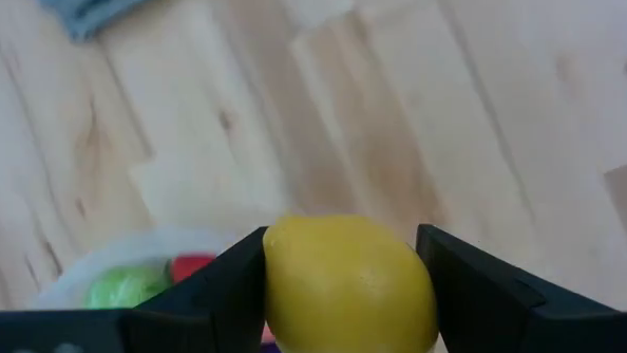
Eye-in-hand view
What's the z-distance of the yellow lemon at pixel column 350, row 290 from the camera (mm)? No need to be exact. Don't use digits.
Seventy-four millimetres.
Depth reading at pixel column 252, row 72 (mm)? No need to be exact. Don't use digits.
Two hundred fourteen millimetres.
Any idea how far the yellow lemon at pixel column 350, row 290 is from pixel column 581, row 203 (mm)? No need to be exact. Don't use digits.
One hundred eighty-eight millimetres.
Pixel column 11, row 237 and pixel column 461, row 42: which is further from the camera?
Pixel column 11, row 237.
